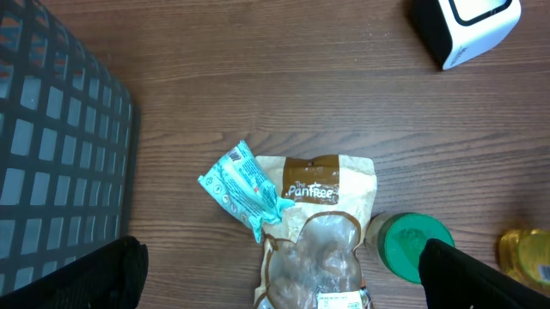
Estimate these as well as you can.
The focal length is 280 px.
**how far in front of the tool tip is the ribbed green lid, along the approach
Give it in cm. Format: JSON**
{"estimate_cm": 13.8}

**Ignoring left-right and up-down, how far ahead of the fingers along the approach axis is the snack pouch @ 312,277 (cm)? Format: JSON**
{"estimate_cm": 14.7}

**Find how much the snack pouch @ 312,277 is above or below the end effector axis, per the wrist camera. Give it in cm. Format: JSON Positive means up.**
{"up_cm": -18.6}

